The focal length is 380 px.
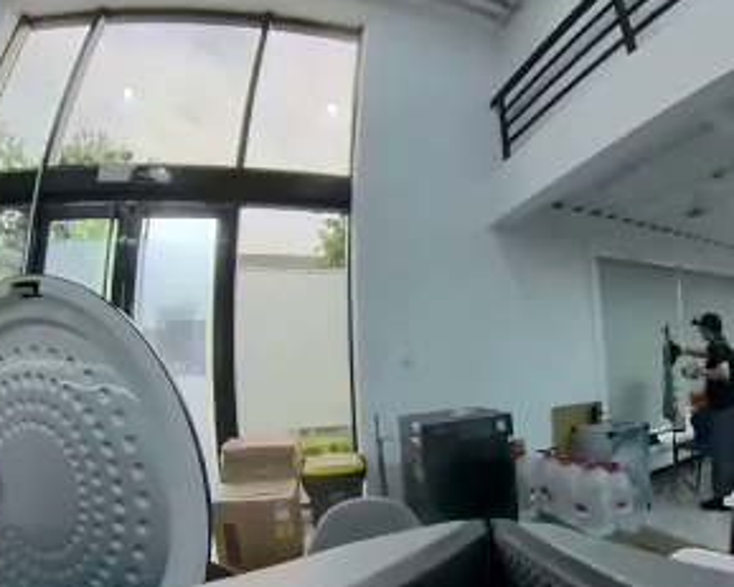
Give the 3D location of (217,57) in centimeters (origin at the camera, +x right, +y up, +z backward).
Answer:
(-151.0, 221.8, -352.6)

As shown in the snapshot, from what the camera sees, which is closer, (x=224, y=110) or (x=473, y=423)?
(x=473, y=423)

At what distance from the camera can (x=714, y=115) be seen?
60.72 inches

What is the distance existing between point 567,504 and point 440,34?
4.602 meters

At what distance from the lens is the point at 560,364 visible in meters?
3.274

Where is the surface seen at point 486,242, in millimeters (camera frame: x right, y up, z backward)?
(1049, 475, -3368)

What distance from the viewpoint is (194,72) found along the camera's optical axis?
3458mm

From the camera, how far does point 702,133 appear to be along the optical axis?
1949 mm

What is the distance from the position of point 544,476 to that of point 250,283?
9.066ft

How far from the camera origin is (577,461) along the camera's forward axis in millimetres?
2474

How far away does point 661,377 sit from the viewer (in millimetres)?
3552

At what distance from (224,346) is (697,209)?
4.029 m

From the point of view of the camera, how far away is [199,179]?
3.246 metres

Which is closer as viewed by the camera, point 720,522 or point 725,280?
point 720,522

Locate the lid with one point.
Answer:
(62, 468)

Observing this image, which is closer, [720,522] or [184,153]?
[720,522]

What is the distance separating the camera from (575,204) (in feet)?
11.265

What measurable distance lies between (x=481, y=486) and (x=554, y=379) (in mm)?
1666
